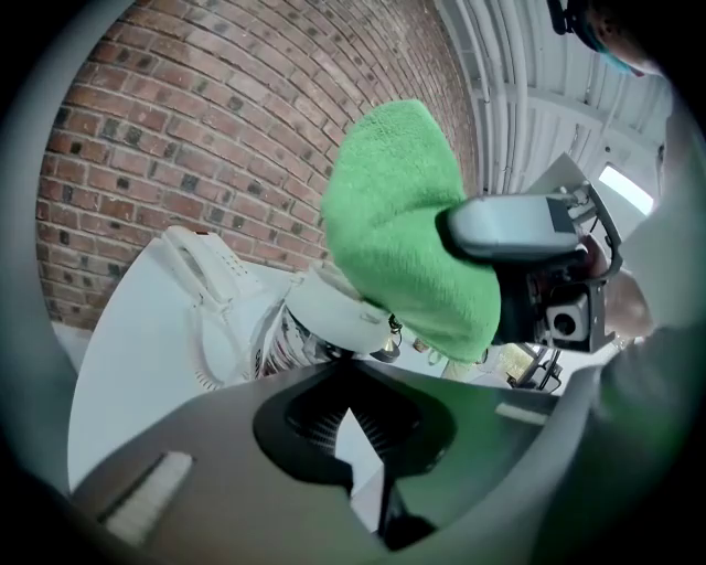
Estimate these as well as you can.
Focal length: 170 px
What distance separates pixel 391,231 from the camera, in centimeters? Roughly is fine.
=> 7 centimeters
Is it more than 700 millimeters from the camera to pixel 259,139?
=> No
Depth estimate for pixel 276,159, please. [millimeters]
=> 410 millimeters
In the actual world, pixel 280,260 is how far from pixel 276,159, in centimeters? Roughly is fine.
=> 35 centimeters
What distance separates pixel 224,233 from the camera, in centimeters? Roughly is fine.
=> 42 centimeters
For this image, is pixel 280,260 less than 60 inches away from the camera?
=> Yes
